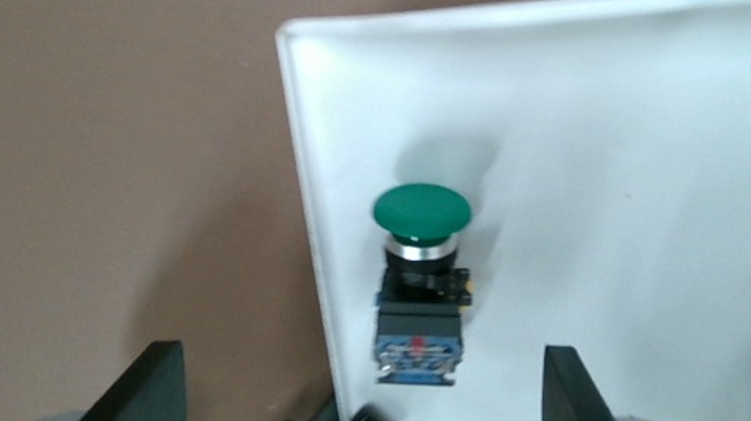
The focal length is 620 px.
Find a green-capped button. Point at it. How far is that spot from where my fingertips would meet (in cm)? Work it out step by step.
Where the fingertips would meet: pixel (369, 361), depth ≈ 16.4 cm
Green-capped button: pixel (422, 213), depth ≈ 23.4 cm
Forward = object depth − fingertip depth = 23.4 − 16.4 = 7.0 cm
Right of the fingertips ≈ 1.6 cm
Down from the fingertips ≈ -3.1 cm
Total distance = √(forward² + right² + down²) = √(7.0² + 1.6² + (-3.1)²) = 7.8 cm
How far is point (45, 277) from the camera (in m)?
0.36
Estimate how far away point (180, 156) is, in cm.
33.6
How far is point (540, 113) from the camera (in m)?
0.25
